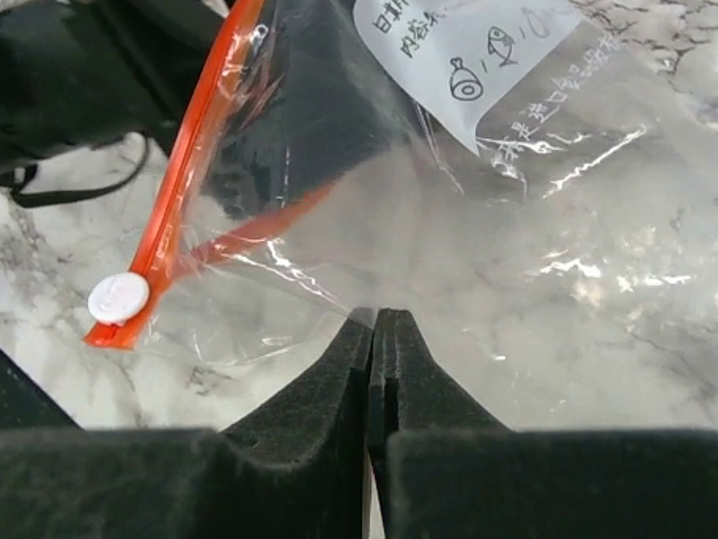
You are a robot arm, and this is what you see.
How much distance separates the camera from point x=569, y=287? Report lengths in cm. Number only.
26.7
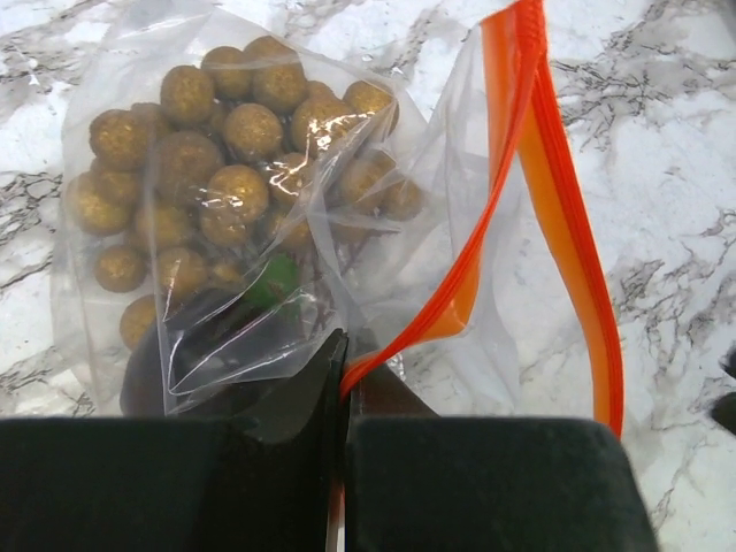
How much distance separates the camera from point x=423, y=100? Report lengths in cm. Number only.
27.8
